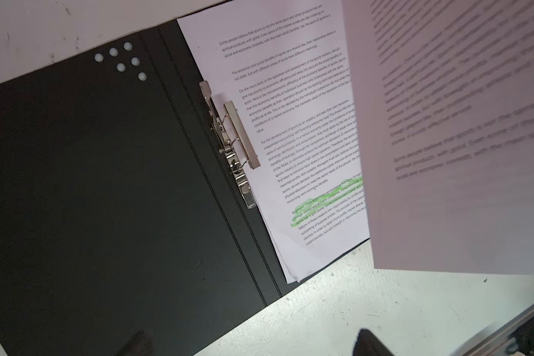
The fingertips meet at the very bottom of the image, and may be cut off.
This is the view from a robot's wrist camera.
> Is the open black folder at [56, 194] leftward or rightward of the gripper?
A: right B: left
B
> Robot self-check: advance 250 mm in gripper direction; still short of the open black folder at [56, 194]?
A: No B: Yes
A
